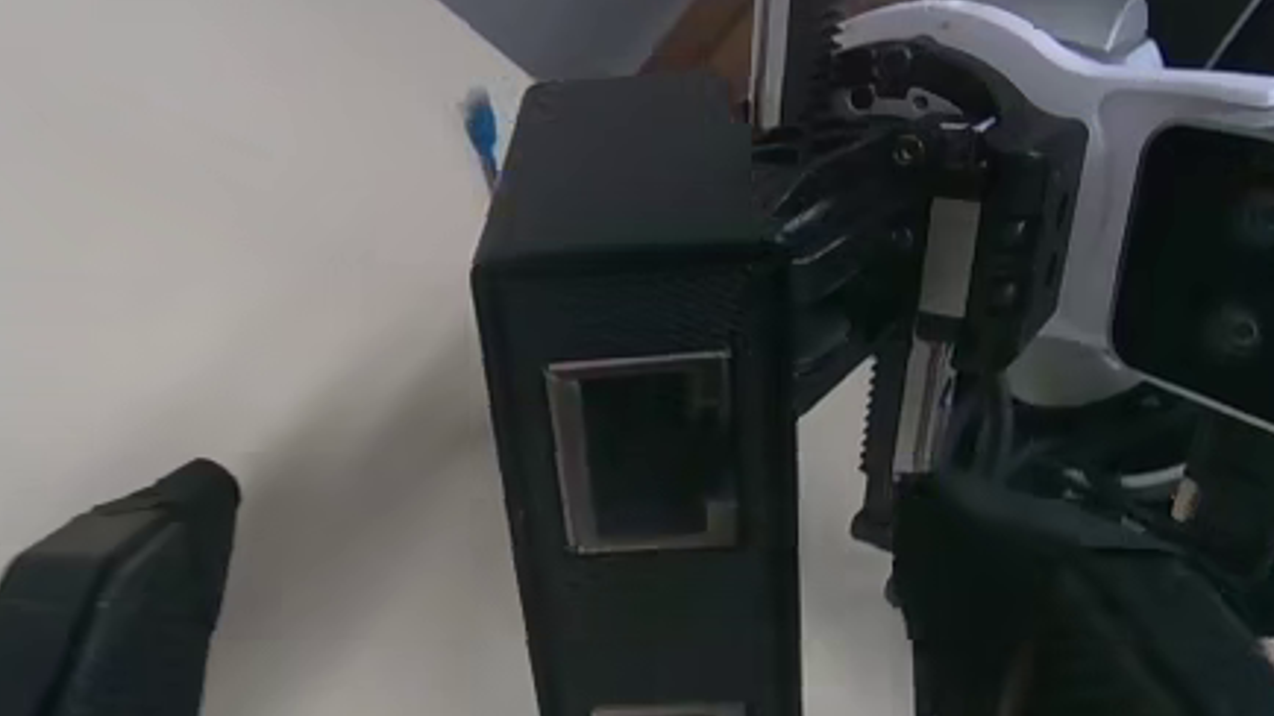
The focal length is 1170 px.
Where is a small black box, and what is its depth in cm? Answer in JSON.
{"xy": [629, 265], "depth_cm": 8.9}
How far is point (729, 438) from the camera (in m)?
0.09
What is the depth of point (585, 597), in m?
0.10
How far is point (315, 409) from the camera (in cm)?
31.3
